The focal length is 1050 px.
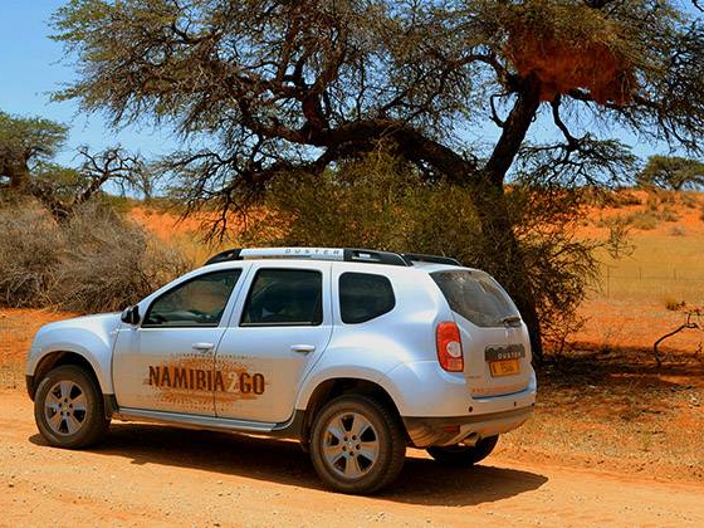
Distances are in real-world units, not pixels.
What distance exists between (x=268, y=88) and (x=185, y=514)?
10.2 meters

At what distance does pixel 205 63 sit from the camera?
15875 mm

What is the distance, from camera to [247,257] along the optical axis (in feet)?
29.7

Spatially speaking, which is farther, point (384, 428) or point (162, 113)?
point (162, 113)

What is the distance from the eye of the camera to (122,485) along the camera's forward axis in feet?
25.6

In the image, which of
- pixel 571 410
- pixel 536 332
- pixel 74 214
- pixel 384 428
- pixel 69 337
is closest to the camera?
pixel 384 428

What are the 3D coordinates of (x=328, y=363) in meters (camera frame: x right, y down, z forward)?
(-0.18, 0.76, 7.99)

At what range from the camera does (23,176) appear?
41.1 metres

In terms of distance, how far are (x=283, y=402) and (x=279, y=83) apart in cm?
895

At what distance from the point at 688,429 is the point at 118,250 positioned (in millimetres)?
14555

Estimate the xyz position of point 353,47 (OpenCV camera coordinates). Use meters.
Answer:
(0.03, -3.34, 16.13)

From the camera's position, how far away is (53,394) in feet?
31.1

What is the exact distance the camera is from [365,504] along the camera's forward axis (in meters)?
7.55

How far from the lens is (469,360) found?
307 inches

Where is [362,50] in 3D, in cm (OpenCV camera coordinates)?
(17, -330, 1625)

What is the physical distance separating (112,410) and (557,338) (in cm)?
921

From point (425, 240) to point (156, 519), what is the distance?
25.5ft

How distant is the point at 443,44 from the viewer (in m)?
15.6

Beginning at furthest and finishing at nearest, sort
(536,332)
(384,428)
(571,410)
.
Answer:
1. (536,332)
2. (571,410)
3. (384,428)

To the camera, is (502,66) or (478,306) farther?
(502,66)

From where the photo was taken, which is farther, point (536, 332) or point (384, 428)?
point (536, 332)

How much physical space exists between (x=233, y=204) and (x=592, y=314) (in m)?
10.2

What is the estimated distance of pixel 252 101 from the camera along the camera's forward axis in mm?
16489
